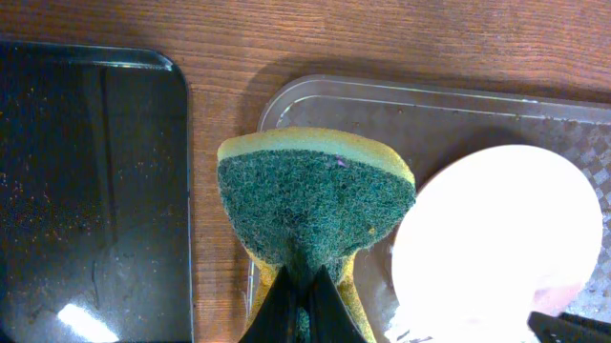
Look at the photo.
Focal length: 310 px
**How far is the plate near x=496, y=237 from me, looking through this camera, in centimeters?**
28.7 centimetres

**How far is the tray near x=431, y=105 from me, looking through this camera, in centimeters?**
25.5 centimetres

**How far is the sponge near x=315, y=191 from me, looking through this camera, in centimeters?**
8.7 centimetres

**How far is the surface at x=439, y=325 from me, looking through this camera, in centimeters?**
29.9 centimetres

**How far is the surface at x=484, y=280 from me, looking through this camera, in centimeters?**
29.4 centimetres

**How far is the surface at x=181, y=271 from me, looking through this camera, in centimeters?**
26.2 centimetres

